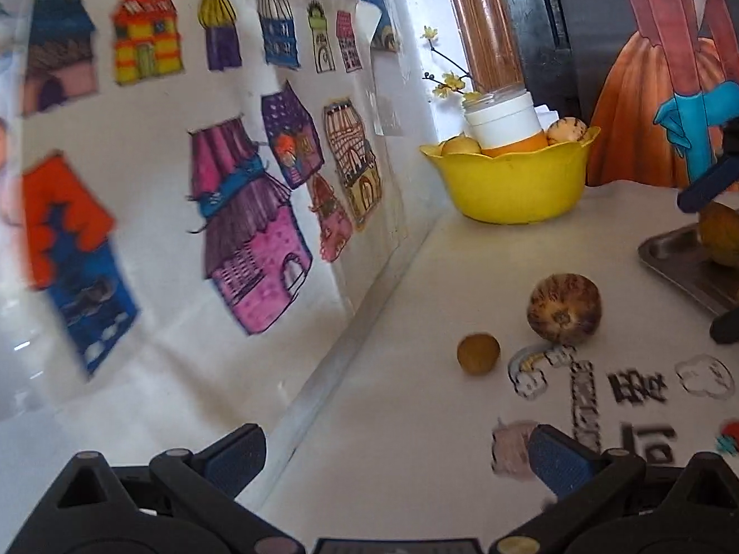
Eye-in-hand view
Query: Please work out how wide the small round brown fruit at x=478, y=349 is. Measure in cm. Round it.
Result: approximately 3 cm
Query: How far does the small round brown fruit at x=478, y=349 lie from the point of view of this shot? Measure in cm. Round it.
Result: approximately 26 cm
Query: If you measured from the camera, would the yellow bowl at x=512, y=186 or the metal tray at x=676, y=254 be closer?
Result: the metal tray
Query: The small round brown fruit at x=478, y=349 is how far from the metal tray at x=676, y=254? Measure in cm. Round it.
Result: approximately 24 cm
